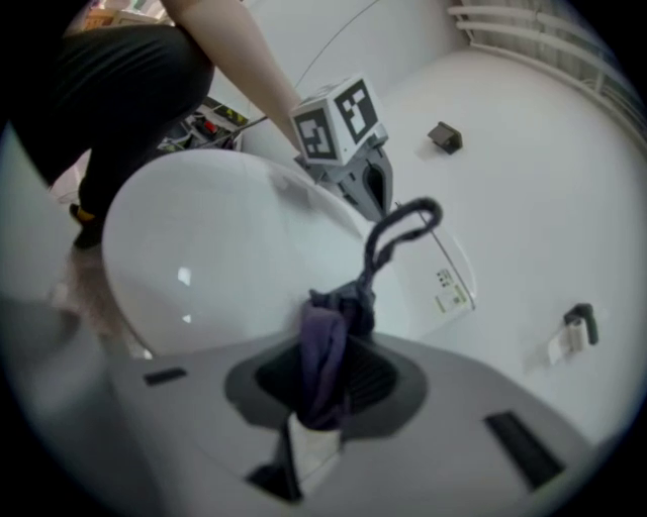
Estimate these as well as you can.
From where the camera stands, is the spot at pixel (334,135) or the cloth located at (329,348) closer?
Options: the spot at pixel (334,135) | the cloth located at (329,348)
the cloth located at (329,348)
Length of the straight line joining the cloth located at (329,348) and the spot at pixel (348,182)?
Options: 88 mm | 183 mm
183 mm
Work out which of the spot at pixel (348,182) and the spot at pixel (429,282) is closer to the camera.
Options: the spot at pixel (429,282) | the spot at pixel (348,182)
the spot at pixel (348,182)
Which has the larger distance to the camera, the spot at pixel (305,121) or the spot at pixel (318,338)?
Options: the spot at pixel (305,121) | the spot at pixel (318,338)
the spot at pixel (305,121)
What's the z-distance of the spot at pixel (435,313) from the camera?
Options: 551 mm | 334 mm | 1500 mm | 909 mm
334 mm
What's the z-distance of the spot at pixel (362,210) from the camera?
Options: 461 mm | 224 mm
224 mm
